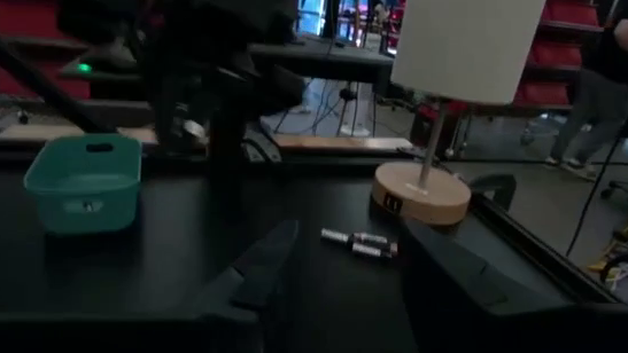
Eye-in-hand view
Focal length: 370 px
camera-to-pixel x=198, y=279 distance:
35.4 cm
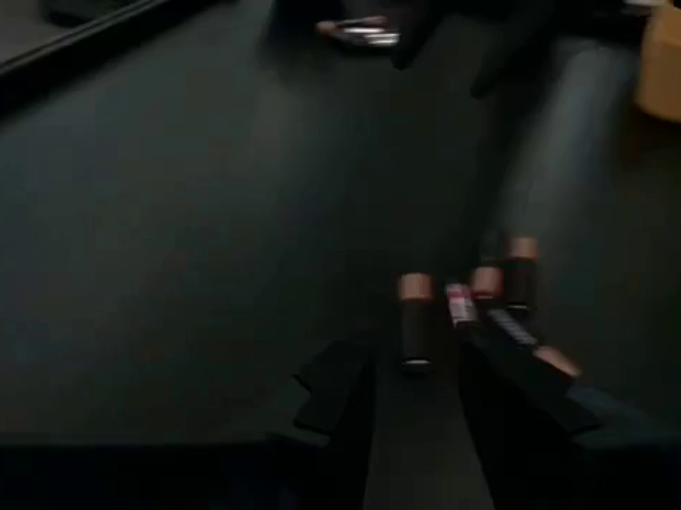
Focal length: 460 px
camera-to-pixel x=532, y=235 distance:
26.5 cm
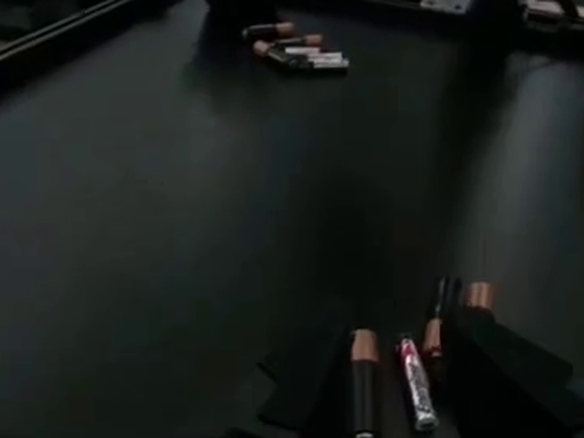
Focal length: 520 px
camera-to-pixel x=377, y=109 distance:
41.4 cm
